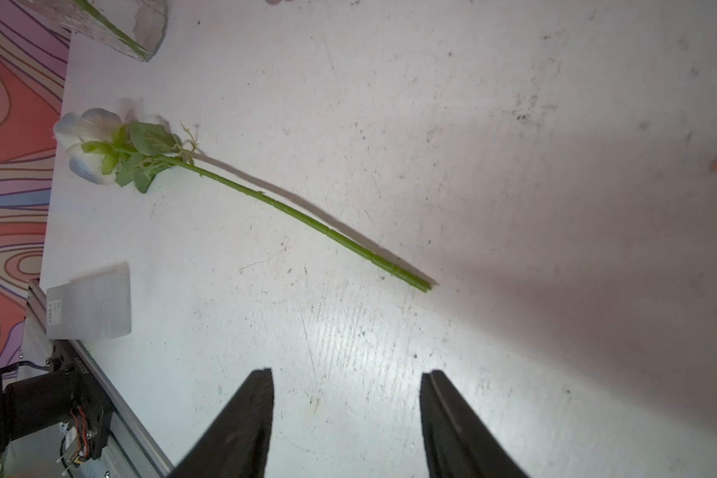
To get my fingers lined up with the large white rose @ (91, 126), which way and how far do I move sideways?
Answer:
left: 288 millimetres
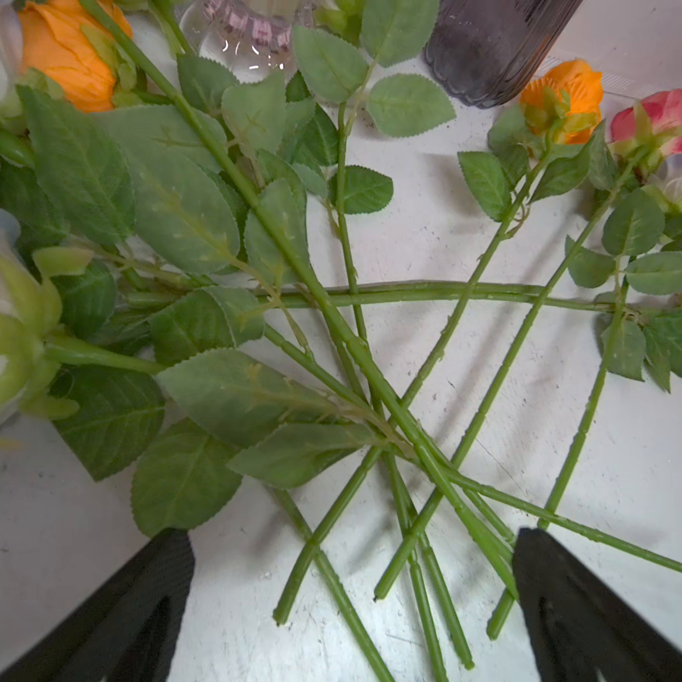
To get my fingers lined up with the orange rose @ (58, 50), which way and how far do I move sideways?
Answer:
left: 116 millimetres
